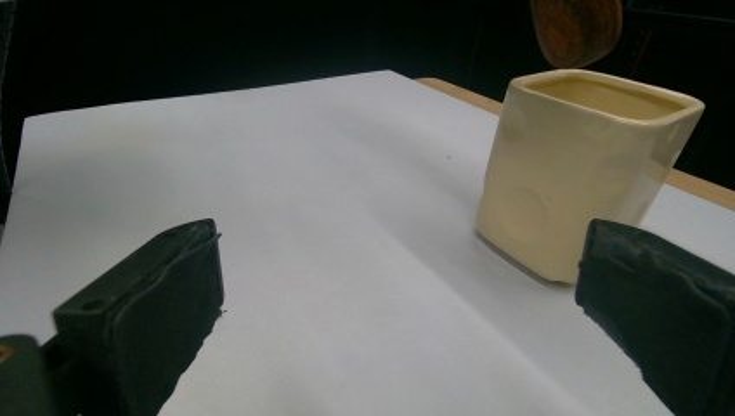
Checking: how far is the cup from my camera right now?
Close to 19 centimetres.
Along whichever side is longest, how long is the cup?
Somewhere around 13 centimetres.
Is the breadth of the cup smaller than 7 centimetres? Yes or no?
No
